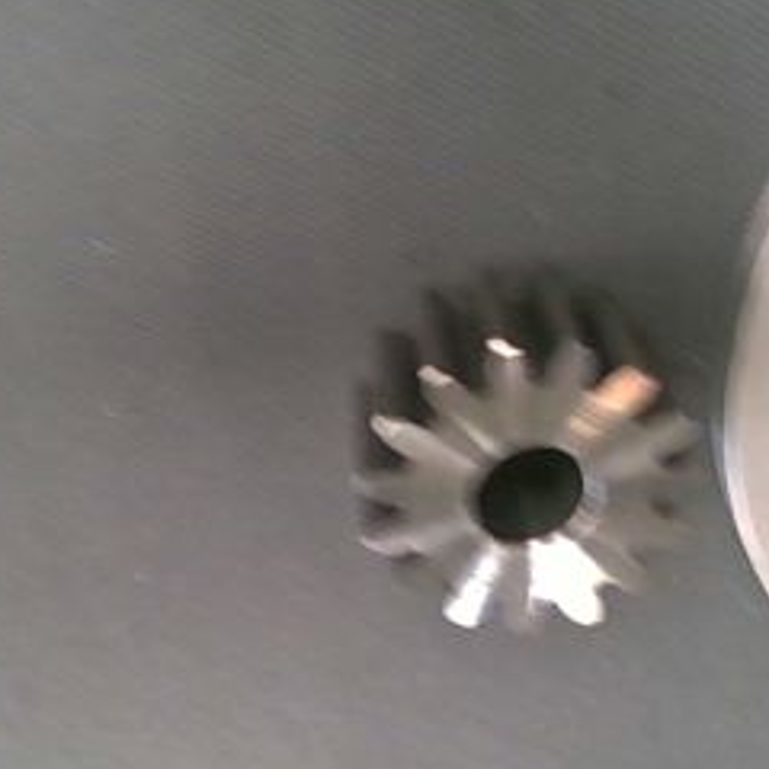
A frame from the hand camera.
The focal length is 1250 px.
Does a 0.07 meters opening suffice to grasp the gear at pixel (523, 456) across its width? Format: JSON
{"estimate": true}
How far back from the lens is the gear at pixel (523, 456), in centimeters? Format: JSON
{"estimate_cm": 15.7}
